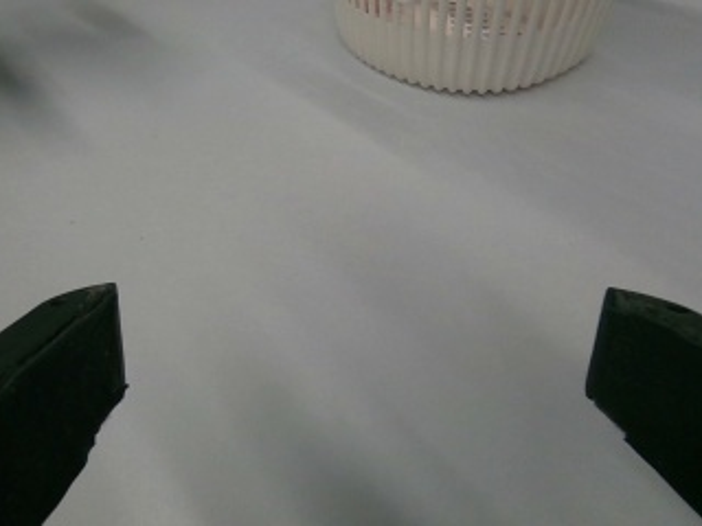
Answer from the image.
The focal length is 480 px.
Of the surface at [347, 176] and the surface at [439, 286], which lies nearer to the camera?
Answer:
The surface at [439, 286] is the nearer one.
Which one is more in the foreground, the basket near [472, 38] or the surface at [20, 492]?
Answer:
Pretty sure it's the surface at [20, 492].
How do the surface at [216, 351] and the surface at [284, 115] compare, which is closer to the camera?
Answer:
It looks like the surface at [216, 351] is nearer.
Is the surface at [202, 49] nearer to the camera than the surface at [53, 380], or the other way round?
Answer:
The surface at [53, 380], I think.
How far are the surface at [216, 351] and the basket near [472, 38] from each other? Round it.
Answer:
roughly 0.18 meters
